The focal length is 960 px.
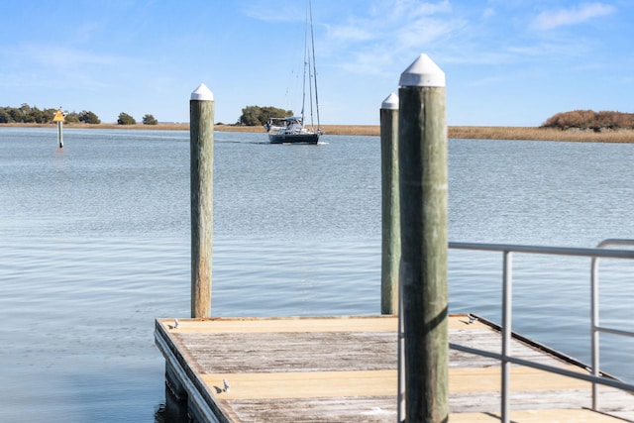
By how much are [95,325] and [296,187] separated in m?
30.6

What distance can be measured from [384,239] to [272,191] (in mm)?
30621

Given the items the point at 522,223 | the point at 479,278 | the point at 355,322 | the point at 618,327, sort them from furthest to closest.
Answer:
the point at 522,223, the point at 479,278, the point at 618,327, the point at 355,322

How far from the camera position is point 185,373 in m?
7.56

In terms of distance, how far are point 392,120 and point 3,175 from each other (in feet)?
139

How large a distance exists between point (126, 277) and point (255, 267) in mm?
2451

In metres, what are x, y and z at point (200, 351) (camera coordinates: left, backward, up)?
(0.98, -8.05, -1.18)

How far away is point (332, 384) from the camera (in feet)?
22.7

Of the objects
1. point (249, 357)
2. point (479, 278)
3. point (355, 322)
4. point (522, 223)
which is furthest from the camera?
point (522, 223)

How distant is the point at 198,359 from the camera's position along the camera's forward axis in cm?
776

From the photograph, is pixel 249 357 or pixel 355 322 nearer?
pixel 249 357

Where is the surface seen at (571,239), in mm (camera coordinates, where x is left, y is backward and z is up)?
(-6206, -23328, -677)

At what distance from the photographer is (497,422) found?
19.3ft

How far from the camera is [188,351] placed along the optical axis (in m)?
8.03

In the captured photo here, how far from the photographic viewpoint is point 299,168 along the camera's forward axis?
63.6 metres

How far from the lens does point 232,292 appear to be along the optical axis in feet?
49.2

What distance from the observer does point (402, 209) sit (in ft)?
15.0

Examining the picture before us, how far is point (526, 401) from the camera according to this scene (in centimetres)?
643

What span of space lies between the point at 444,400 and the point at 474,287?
35.0 ft

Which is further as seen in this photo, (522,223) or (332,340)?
(522,223)

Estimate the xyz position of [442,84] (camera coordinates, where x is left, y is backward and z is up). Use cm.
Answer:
(-59, -451, 60)

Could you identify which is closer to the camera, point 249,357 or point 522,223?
point 249,357

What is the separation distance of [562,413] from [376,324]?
3.35 meters
